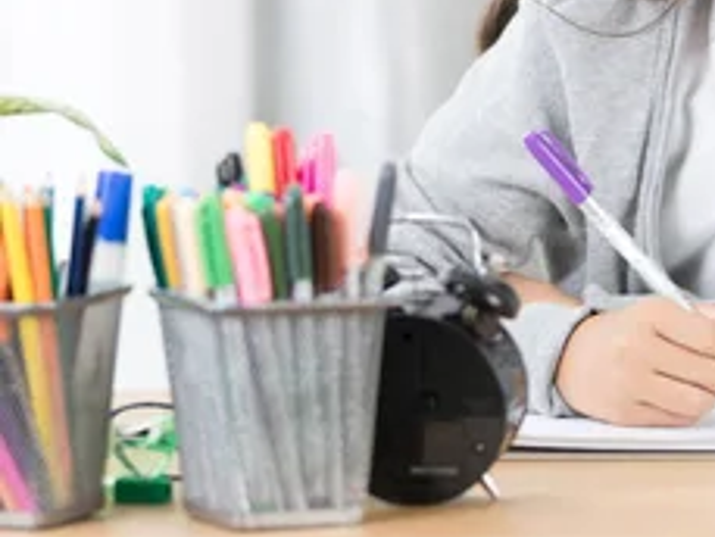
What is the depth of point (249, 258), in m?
1.811
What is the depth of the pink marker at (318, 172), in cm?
184.5
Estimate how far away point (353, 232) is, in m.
1.825
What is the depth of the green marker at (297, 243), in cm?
181.9
